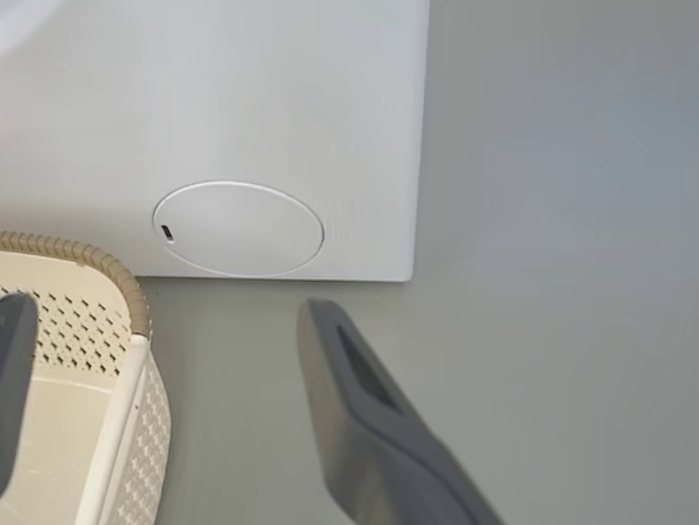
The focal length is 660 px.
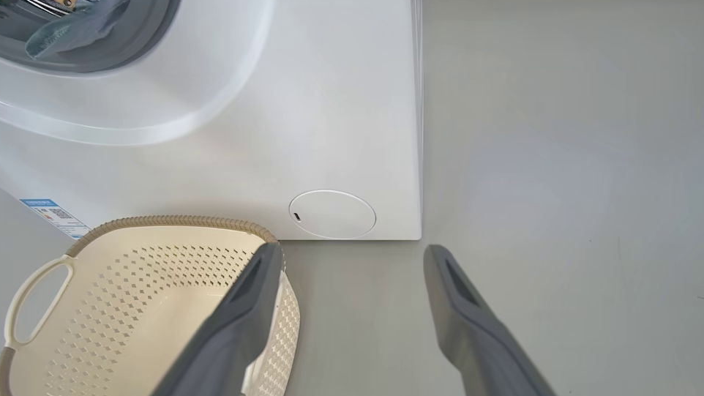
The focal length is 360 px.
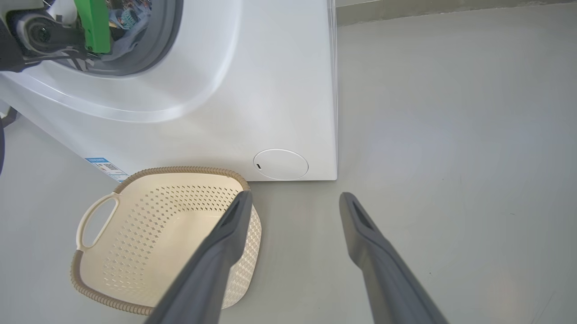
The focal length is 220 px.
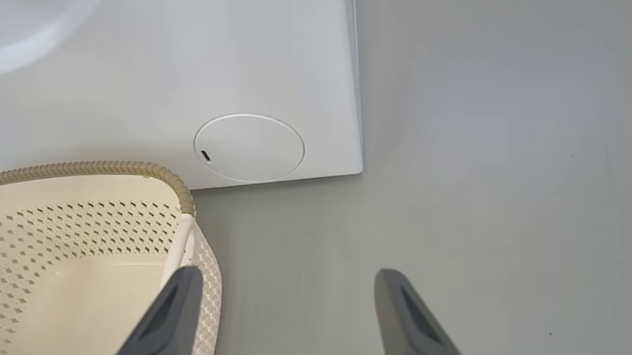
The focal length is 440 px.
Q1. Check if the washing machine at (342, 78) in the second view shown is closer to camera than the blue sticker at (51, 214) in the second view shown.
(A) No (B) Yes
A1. B

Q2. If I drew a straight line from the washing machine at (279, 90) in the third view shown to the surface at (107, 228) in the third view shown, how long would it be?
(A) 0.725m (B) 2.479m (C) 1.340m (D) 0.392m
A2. D

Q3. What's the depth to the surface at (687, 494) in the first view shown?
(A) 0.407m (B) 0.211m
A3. A

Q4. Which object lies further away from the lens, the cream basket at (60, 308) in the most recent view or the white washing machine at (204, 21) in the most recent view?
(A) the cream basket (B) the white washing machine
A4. A

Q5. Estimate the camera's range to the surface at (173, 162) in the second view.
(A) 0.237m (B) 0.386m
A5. B

